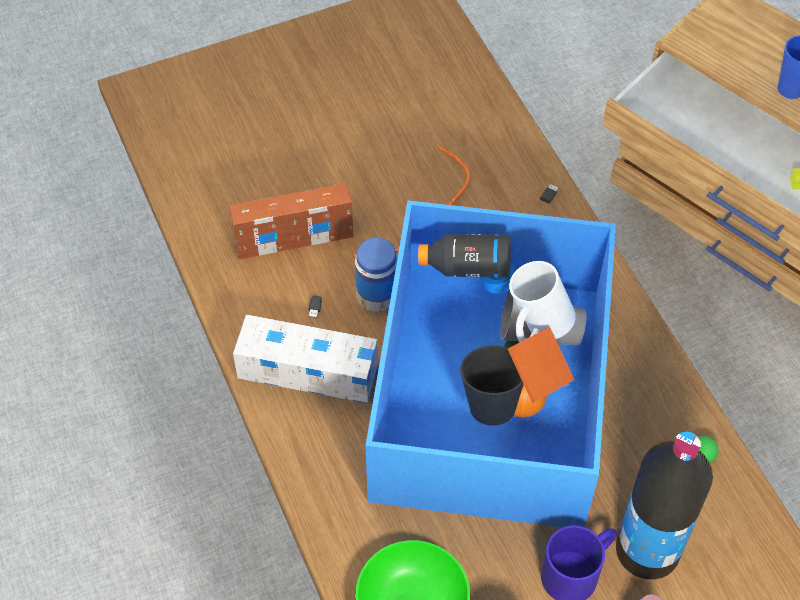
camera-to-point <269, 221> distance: 7 feet
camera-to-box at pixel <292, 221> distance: 7 feet
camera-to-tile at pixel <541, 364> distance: 6 feet
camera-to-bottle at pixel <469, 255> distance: 6 feet
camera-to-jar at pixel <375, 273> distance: 7 feet
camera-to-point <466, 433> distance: 7 feet
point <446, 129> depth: 8 feet
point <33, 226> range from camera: 10 feet
